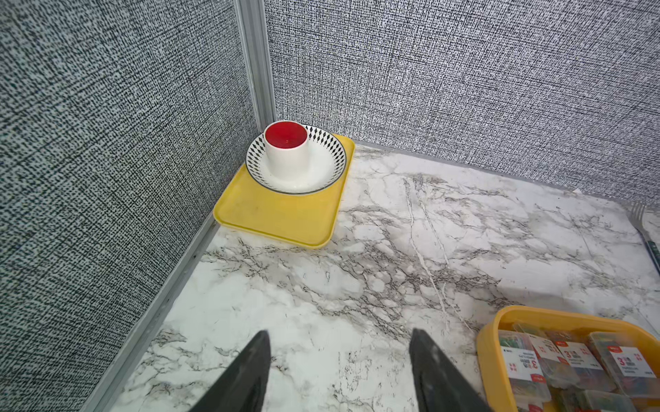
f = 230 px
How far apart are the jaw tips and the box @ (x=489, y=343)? 30.8 cm
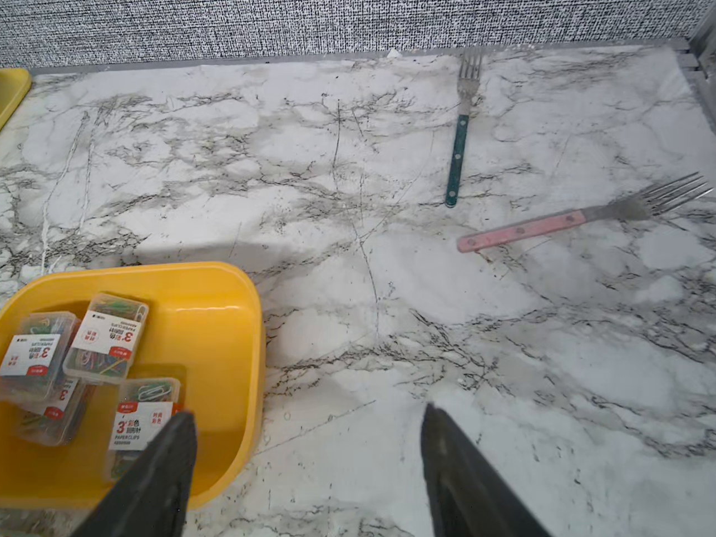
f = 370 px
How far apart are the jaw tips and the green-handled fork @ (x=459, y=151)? 38.3 cm
